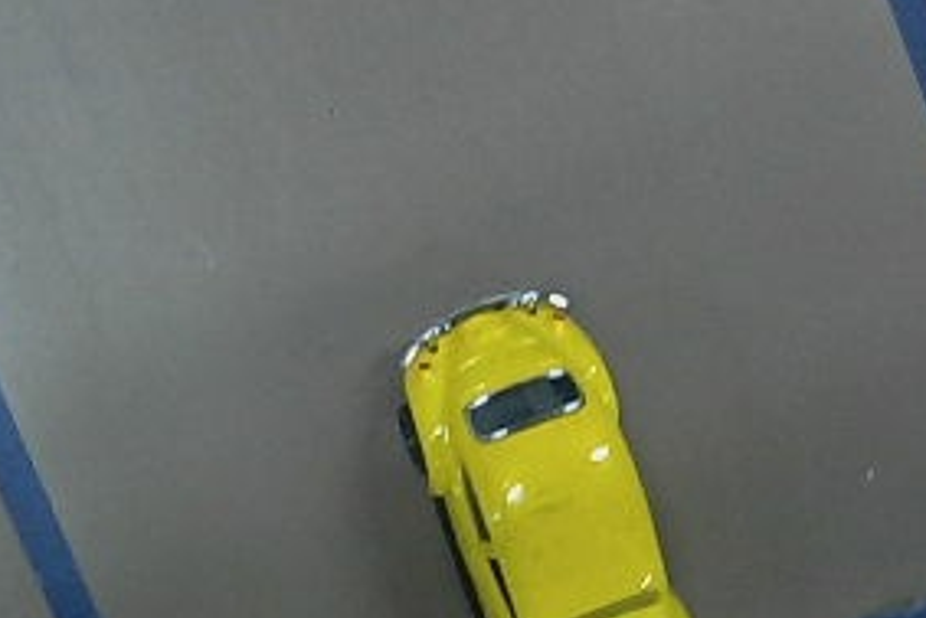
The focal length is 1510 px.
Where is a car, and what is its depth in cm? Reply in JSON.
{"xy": [512, 429], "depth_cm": 33.1}
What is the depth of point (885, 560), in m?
0.374
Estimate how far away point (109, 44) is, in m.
0.346
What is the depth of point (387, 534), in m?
0.364
